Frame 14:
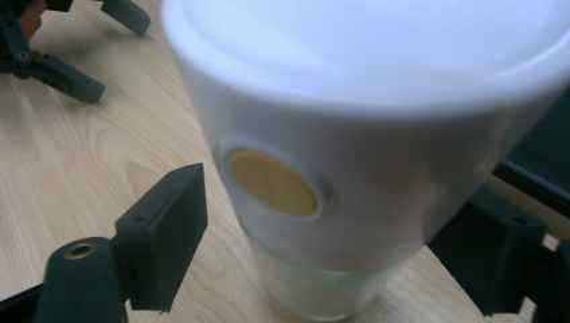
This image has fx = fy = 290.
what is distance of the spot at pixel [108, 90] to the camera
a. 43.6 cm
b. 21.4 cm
b.
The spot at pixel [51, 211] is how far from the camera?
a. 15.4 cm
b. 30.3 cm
a.
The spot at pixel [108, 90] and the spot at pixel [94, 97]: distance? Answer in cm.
1.7 cm
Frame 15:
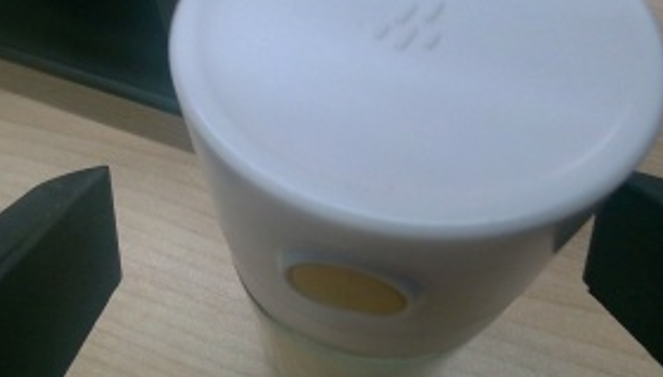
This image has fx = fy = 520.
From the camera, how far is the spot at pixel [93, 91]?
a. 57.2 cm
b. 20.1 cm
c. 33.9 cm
b.
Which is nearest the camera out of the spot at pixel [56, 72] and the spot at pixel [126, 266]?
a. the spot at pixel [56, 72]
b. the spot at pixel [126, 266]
b.
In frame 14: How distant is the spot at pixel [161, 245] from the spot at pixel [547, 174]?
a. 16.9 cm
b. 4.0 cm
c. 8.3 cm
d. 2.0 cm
a.
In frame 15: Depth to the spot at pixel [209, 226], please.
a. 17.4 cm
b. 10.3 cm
a.
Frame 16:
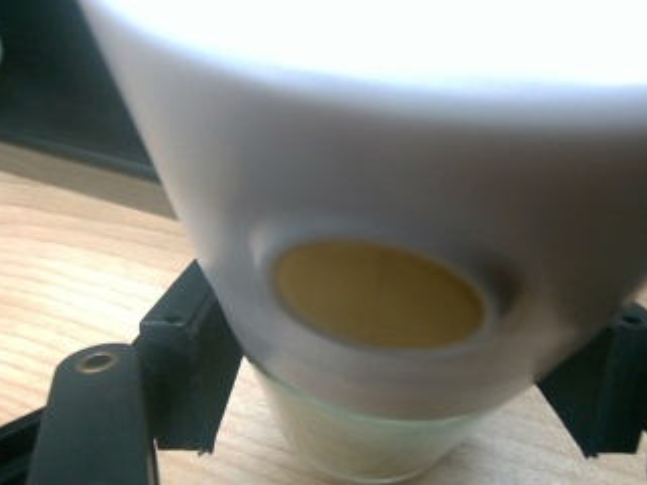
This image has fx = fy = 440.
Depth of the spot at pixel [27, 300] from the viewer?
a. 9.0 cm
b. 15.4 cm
b.
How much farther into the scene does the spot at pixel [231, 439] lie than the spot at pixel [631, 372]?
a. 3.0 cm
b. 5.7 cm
b.
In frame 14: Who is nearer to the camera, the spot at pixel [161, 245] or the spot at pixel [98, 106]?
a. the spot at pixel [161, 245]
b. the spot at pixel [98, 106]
a.
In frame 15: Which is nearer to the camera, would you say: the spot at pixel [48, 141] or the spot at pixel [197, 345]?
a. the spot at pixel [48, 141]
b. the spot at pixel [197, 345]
b.
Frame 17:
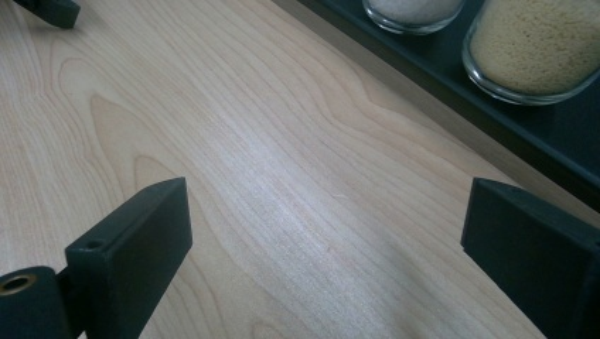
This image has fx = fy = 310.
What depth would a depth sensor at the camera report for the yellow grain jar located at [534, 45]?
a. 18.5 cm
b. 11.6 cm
b.
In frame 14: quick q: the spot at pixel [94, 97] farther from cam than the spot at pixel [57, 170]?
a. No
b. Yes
b.
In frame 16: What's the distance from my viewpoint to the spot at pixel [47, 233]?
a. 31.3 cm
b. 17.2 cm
b.
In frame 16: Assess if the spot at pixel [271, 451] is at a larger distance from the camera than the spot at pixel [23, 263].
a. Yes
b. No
b.
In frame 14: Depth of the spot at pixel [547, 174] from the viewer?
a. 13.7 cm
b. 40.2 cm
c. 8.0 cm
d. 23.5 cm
a.
